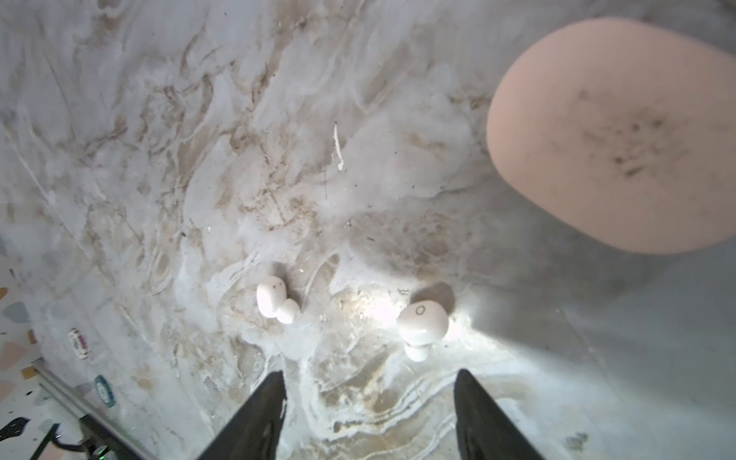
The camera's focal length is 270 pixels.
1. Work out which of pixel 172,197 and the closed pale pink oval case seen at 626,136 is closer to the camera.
the closed pale pink oval case seen at 626,136
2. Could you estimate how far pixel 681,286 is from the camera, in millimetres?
81 mm
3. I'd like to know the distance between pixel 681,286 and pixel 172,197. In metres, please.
0.257 m
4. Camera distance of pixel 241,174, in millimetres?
155 mm
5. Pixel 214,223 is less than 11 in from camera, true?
yes
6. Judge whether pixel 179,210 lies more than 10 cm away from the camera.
yes
